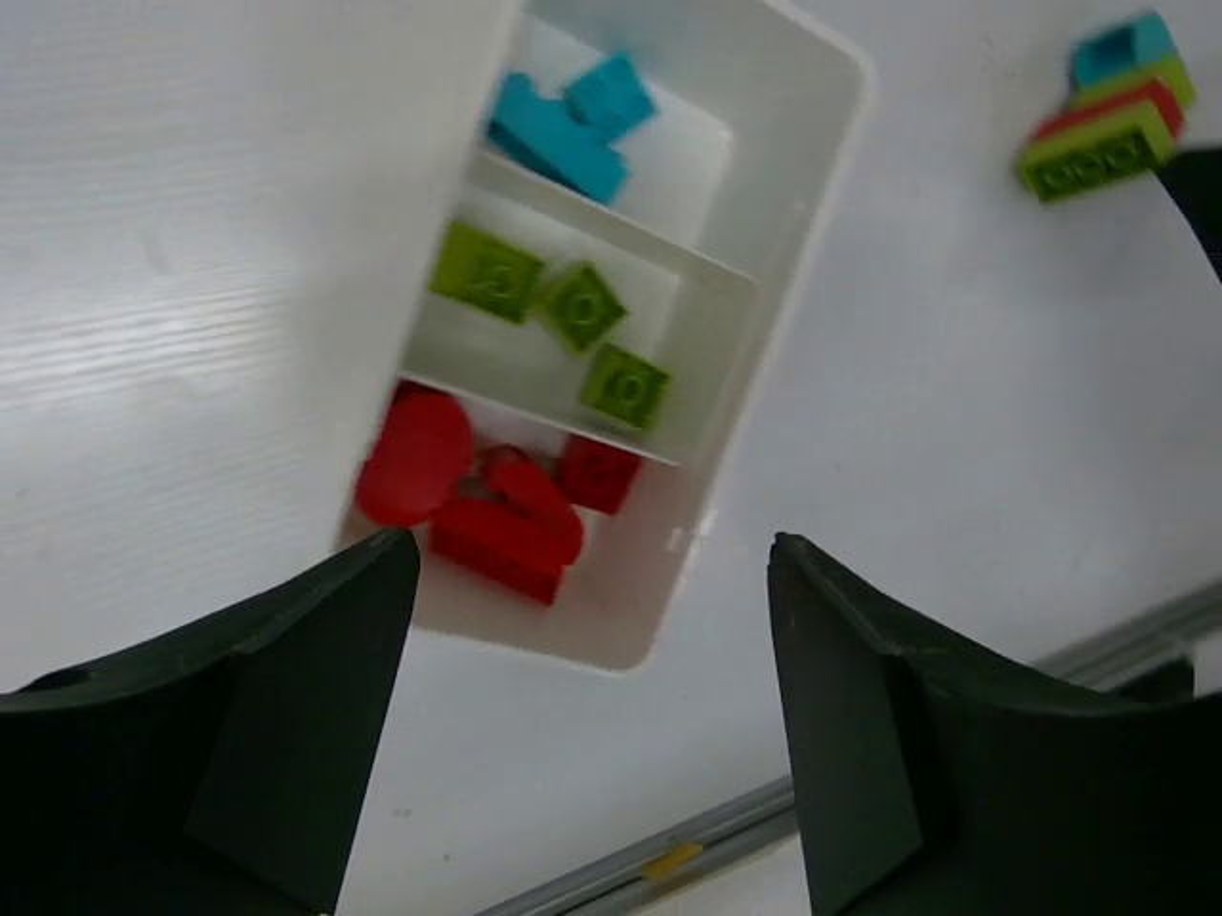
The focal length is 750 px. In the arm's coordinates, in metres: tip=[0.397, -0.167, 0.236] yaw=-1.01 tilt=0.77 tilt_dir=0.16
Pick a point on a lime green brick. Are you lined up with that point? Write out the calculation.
Lime green brick: pixel (625, 386)
Going straight down, the gripper lands at: (445, 425)
Gap right in the image ~ 0.088 m
Gap up in the image ~ 0.013 m
Image right, in the arm's axes = (cos(yaw), sin(yaw)) = (cos(-1.01), sin(-1.01)) = (0.532, -0.847)
Image up, in the arm's axes = (-sin(yaw), cos(yaw)) = (0.847, 0.532)
Move = gap right * image right + gap up * image up = 0.088 * (0.532, -0.847) + 0.013 * (0.847, 0.532) = (0.058, -0.068) m
Goal = tip + move = (0.397, -0.167) + (0.058, -0.068) = (0.455, -0.235) m
Length of the move = sqrt(0.058**2 + (-0.068)**2) = 0.089 m
Lined up (within 0.02 m)? 0.089 >= 0.02, so no
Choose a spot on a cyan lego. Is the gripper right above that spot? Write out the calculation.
Cyan lego: pixel (608, 100)
Going straight down, the gripper lands at: (445, 425)
Gap right in the image ~ 0.074 m
Gap up in the image ~ 0.139 m
Image right, in the arm's axes = (cos(yaw), sin(yaw)) = (cos(-1.01), sin(-1.01)) = (0.532, -0.847)
Image up, in the arm's axes = (-sin(yaw), cos(yaw)) = (0.847, 0.532)
Move = gap right * image right + gap up * image up = 0.074 * (0.532, -0.847) + 0.139 * (0.847, 0.532) = (0.157, 0.011) m
Goal = tip + move = (0.397, -0.167) + (0.157, 0.011) = (0.554, -0.156) m
Length of the move = sqrt(0.157**2 + 0.011**2) = 0.157 m
Lined up (within 0.02 m)? 0.157 >= 0.02, so no
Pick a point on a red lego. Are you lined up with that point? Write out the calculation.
Red lego: pixel (596, 476)
Going straight down, the gripper lands at: (445, 425)
Gap right in the image ~ 0.073 m
Gap up in the image ~ -0.029 m
Image right, in the arm's axes = (cos(yaw), sin(yaw)) = (cos(-1.01), sin(-1.01)) = (0.532, -0.847)
Image up, in the arm's axes = (-sin(yaw), cos(yaw)) = (0.847, 0.532)
Move = gap right * image right + gap up * image up = 0.073 * (0.532, -0.847) + (-0.029) * (0.847, 0.532) = (0.014, -0.077) m
Goal = tip + move = (0.397, -0.167) + (0.014, -0.077) = (0.411, -0.244) m
Length of the move = sqrt(0.014**2 + (-0.077)**2) = 0.078 m
Lined up (within 0.02 m)? 0.078 >= 0.02, so no
